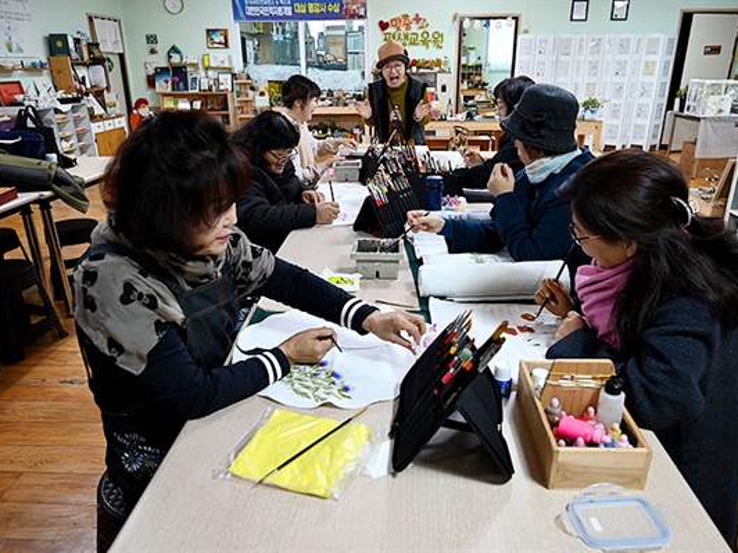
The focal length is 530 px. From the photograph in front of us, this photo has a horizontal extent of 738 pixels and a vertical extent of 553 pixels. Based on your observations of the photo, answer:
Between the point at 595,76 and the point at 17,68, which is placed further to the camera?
the point at 595,76

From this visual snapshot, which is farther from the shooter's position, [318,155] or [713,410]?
[318,155]

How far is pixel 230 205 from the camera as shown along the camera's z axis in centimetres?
98

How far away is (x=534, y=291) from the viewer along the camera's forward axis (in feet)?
4.89

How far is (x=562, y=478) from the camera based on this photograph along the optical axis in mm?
828

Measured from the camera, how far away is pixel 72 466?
2.03 meters

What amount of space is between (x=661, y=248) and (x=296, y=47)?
8.03m

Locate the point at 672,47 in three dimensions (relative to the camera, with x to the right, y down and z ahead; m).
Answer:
(4.48, -3.38, 7.75)

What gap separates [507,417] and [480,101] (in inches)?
290

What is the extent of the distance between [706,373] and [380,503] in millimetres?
639

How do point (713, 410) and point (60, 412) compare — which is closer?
point (713, 410)

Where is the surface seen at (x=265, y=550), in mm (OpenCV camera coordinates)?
(-144, 384, 749)

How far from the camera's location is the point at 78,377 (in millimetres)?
2614

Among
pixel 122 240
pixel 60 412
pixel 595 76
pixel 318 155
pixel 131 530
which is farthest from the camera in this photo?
pixel 595 76

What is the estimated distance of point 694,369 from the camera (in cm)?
90

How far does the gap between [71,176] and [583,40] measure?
7.34 meters

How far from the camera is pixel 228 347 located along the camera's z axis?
124 centimetres

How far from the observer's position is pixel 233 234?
124cm

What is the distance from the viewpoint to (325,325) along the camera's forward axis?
4.54 ft

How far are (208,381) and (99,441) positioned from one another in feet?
4.76

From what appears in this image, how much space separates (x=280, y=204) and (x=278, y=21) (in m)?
6.65

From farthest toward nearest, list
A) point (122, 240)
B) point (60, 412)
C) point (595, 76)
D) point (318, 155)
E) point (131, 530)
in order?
point (595, 76) > point (318, 155) > point (60, 412) > point (122, 240) > point (131, 530)

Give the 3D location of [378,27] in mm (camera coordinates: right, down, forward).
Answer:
(134, -3621, 7721)
